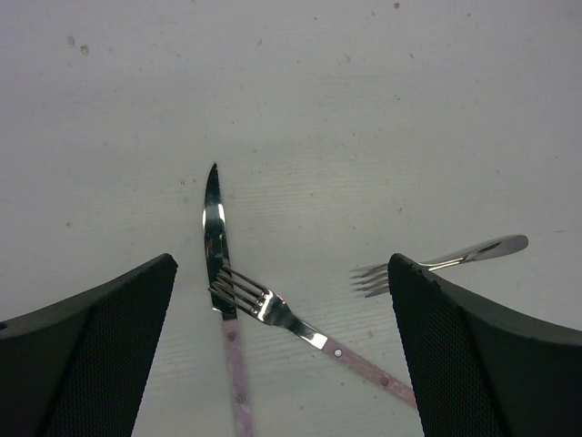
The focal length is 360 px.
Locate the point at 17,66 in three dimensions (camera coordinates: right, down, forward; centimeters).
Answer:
(-20.4, -11.3, 25.6)

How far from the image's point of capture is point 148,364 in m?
0.126

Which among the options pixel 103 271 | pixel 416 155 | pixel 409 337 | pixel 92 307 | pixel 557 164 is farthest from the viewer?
pixel 557 164

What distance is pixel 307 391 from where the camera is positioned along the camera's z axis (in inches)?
10.83

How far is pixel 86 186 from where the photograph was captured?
25.9cm

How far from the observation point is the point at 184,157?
0.272 metres

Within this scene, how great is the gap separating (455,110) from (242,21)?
0.198m

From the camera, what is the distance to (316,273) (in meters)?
0.283

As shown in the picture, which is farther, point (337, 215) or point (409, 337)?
point (337, 215)

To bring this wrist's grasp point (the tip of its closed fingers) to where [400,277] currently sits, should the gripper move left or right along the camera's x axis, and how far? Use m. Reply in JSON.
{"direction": "right", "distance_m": 0.047}

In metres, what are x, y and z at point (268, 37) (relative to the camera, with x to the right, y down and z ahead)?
(-0.023, -0.151, 0.290)

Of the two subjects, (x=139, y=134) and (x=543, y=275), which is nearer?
(x=139, y=134)

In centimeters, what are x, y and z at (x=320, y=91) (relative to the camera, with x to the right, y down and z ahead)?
(2.0, -10.8, 29.4)

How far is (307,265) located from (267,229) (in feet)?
0.139

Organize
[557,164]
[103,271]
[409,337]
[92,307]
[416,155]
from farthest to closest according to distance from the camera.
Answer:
1. [557,164]
2. [416,155]
3. [103,271]
4. [409,337]
5. [92,307]

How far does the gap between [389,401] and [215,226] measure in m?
0.198

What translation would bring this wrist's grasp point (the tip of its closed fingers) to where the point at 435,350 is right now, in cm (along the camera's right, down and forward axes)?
(4.7, 1.2, -4.9)

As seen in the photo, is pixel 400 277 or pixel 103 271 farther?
pixel 103 271

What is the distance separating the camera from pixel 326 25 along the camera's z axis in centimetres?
29.9

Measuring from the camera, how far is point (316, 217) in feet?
0.938

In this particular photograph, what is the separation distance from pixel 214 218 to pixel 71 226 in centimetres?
10.2

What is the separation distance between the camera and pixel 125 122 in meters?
0.266

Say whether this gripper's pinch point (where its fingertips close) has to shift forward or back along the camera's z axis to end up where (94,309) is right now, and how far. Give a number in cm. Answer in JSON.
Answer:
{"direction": "back", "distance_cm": 5.4}

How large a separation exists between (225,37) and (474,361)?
290 millimetres

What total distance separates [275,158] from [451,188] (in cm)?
15.5

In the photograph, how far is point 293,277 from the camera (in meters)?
0.280

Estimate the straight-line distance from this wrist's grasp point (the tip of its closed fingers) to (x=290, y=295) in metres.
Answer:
0.134
